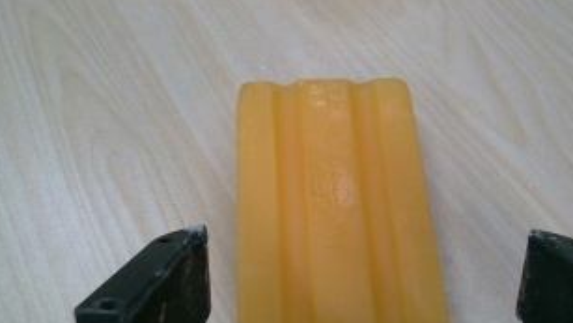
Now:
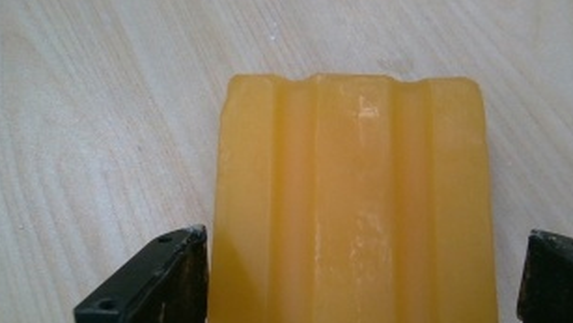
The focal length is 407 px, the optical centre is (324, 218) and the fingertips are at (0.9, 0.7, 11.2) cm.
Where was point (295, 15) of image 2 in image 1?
[278, 52]
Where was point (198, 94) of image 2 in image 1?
[212, 108]
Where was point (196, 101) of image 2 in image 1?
[212, 114]
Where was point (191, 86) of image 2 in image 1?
[206, 103]
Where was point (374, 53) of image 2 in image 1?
[336, 74]
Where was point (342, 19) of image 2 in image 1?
[312, 54]
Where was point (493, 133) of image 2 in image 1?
[424, 122]
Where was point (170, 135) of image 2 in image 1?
[195, 140]
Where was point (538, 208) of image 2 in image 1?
[461, 170]
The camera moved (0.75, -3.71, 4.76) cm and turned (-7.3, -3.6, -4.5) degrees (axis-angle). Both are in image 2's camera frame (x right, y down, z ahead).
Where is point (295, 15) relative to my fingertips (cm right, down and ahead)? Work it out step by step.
Same point in image 1: (278, 52)
Lens distortion: small
With the camera's turn undone = (278, 52) rotated by (7.3, 3.6, 4.5) degrees = (318, -14)
Shift in y = -14 - 15 = -29 px
Pixels from centre = -14 - 218 = -232 px
Depth = (focal length * move down - pixels from centre * move ahead) / shift = (407 * (-3.71) - (-232) * 4.76) / (-29) = (-1509.97 - (-1104.32)) / (-29) = -405.65 / (-29) = 14.0 cm
Right of the camera = (x - centre x) * depth / focal length = (295 - 324) * 14.0 / 407 = -1.0 cm
Down from the camera = (y - centre y) * depth / focal length = (15 - 218) * 14.0 / 407 = -7.0 cm
Offset = (right, down, depth) - fingertips = (-1.0, -7.0, 14.0) - (0.9, 0.7, 11.2) = (-1.9, -7.7, 2.8) cm
Would closing now pinch that exact spot? no
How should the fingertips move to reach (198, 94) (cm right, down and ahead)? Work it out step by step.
Same point in image 1: (212, 108)
Lens distortion: small
With the camera's turn undone = (212, 108) rotated by (7.3, 3.6, 4.5) degrees = (246, 44)
Shift in y = 44 - 94 = -50 px
Pixels from centre = 44 - 218 = -174 px
Depth = (focal length * move down - pixels from centre * move ahead) / shift = (407 * (-3.71) - (-174) * 4.76) / (-50) = (-1509.97 - (-828.24)) / (-50) = -681.73 / (-50) = 13.6 cm
Right of the camera = (x - centre x) * depth / focal length = (198 - 324) * 13.6 / 407 = -4.2 cm
Down from the camera = (y - centre y) * depth / focal length = (94 - 218) * 13.6 / 407 = -4.1 cm
Offset = (right, down, depth) - fingertips = (-4.2, -4.1, 13.6) - (0.9, 0.7, 11.2) = (-5.1, -4.8, 2.4) cm
Would closing now pinch that exact spot? no
